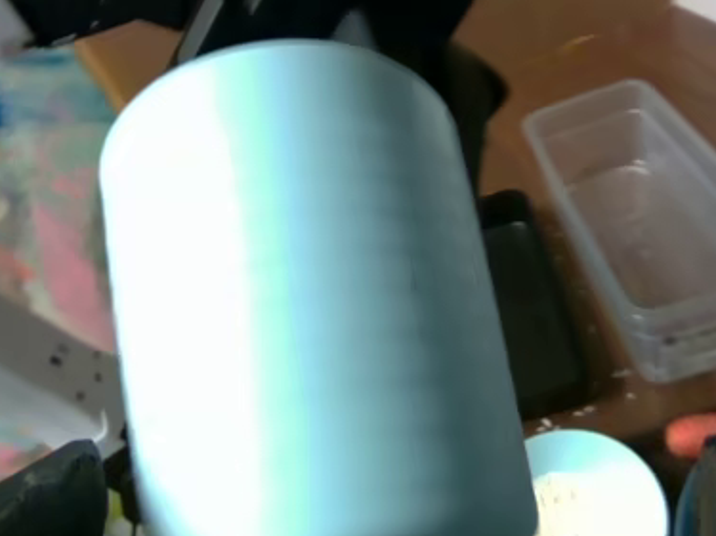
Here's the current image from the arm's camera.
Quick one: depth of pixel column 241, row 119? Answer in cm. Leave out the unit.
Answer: 9.6
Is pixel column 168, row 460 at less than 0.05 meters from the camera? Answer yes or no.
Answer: No
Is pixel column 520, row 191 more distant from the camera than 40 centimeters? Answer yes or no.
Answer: Yes
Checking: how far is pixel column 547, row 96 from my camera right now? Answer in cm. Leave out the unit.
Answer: 85.1
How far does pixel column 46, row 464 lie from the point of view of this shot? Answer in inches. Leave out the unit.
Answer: 3.3
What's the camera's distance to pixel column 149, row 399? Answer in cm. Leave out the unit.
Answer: 9.3
